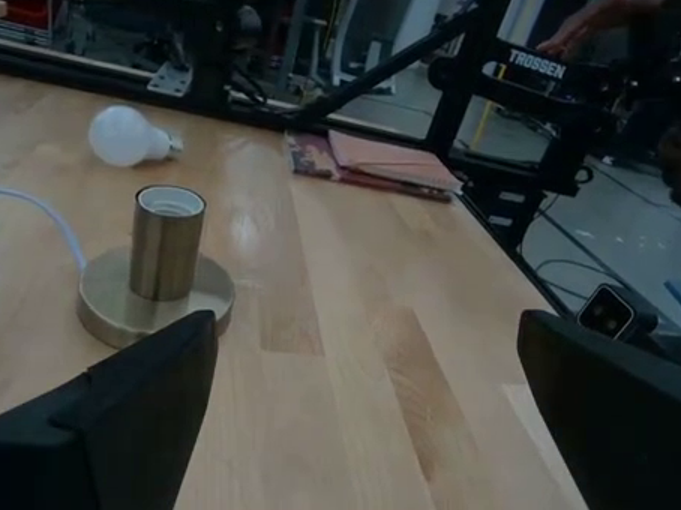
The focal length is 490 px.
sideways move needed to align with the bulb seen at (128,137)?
20 cm to the left.

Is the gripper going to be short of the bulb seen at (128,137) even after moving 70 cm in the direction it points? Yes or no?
No.

